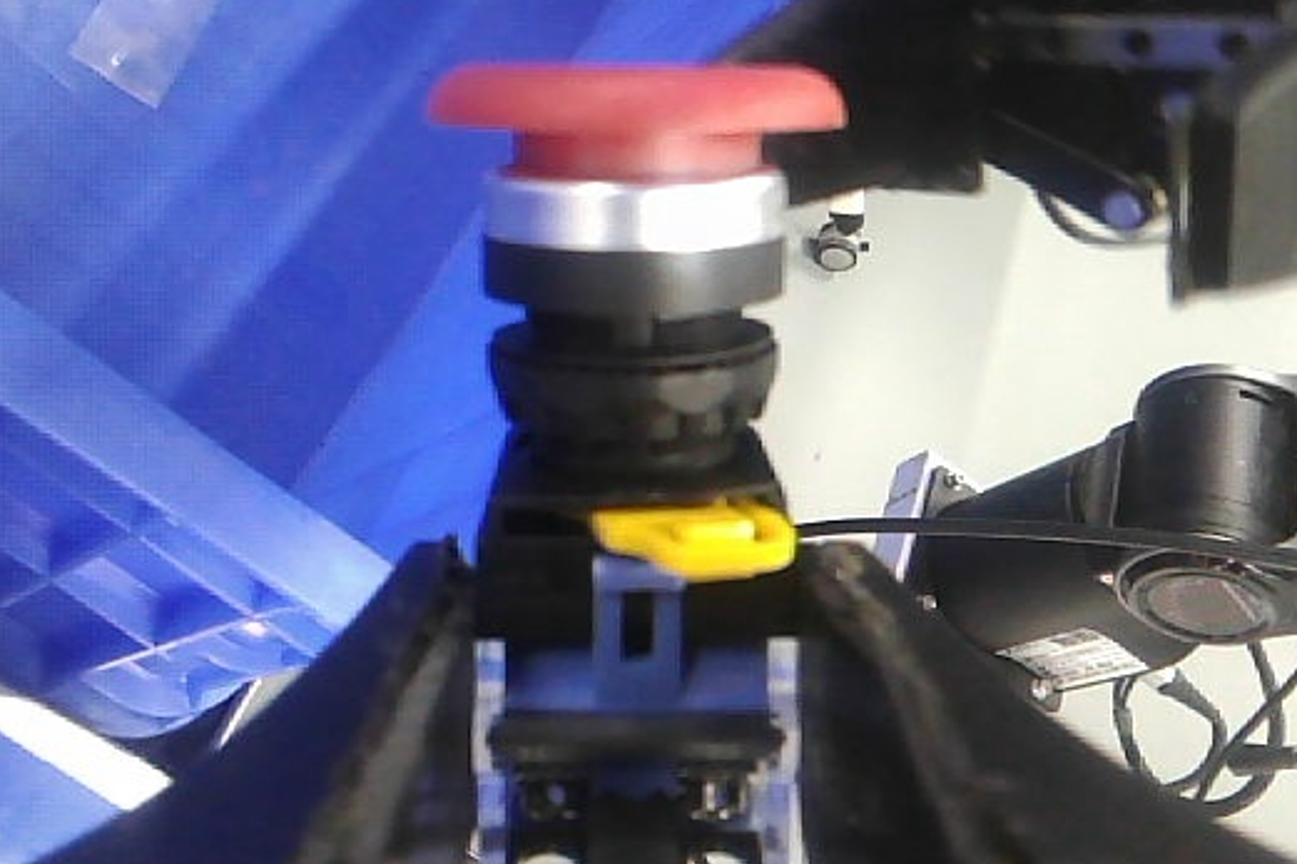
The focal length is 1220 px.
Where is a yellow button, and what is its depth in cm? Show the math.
Position in the image: (713, 541)
Endpoints: (605, 548), (794, 535)
Apparent size = √((794 - 605)² + (548 - 535)²) = 189 px
Real size ≈ 1.8 cm
Distance from the camera = focal length · real size / apparent size = 1220 · 1.8 / 189 = 11.6 cm
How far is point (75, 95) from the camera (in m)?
0.377
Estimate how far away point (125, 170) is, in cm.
38.2
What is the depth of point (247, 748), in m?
0.089
